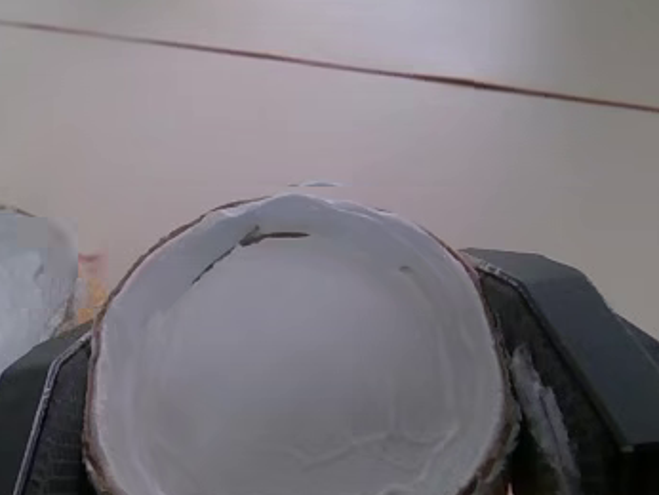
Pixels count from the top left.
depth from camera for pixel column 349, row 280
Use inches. 3.4
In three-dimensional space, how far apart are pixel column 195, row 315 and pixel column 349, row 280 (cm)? 1.8
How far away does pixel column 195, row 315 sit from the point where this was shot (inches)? 3.3
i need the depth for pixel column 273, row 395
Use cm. 7.8
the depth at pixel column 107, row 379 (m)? 0.077
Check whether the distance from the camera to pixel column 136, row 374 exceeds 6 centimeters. yes
